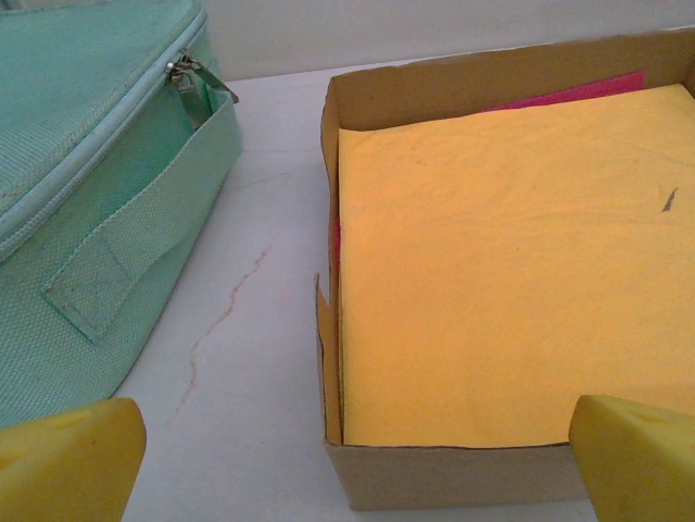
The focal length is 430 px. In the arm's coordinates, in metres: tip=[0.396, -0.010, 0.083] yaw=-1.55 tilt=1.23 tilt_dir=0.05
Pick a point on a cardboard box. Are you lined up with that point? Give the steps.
Cardboard box: pixel (459, 86)
Going straight down, the gripper lands at: (362, 452)
Gap right in the image ~ 0.062 m
Gap up in the image ~ 0.203 m
Image right, in the arm's axes = (cos(yaw), sin(yaw)) = (cos(-1.55), sin(-1.55)) = (0.021, -1.000)
Image up, in the arm's axes = (-sin(yaw), cos(yaw)) = (1.000, 0.021)
Move = gap right * image right + gap up * image up = 0.062 * (0.021, -1.000) + 0.203 * (1.000, 0.021) = (0.204, -0.058) m
Target = tip + move = (0.396, -0.010) + (0.204, -0.058) = (0.600, -0.068) m
Distance to move = sqrt(0.204**2 + (-0.058)**2) = 0.212 m
Lined up (within 0.02 m)? 0.212 >= 0.02, so no
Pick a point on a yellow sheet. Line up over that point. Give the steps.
Yellow sheet: pixel (517, 271)
Going straight down, the gripper lands at: (362, 452)
Gap right in the image ~ 0.064 m
Gap up in the image ~ 0.081 m
Image right, in the arm's axes = (cos(yaw), sin(yaw)) = (cos(-1.55), sin(-1.55)) = (0.021, -1.000)
Image up, in the arm's axes = (-sin(yaw), cos(yaw)) = (1.000, 0.021)
Move = gap right * image right + gap up * image up = 0.064 * (0.021, -1.000) + 0.081 * (1.000, 0.021) = (0.082, -0.062) m
Target = tip + move = (0.396, -0.010) + (0.082, -0.062) = (0.478, -0.072) m
Distance to move = sqrt(0.082**2 + (-0.062)**2) = 0.103 m
Lined up to begin with (within 0.02 m)? 0.103 >= 0.02, so no
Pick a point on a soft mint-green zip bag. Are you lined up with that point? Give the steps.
Soft mint-green zip bag: pixel (122, 138)
Going straight down, the gripper lands at: (362, 452)
Gap right in the image ~ -0.096 m
Gap up in the image ~ 0.121 m
Image right, in the arm's axes = (cos(yaw), sin(yaw)) = (cos(-1.55), sin(-1.55)) = (0.021, -1.000)
Image up, in the arm's axes = (-sin(yaw), cos(yaw)) = (1.000, 0.021)
Move = gap right * image right + gap up * image up = -0.096 * (0.021, -1.000) + 0.121 * (1.000, 0.021) = (0.119, 0.099) m
Target = tip + move = (0.396, -0.010) + (0.119, 0.099) = (0.515, 0.089) m
Distance to move = sqrt(0.119**2 + 0.099**2) = 0.155 m
Lined up (within 0.02 m)? 0.155 >= 0.02, so no
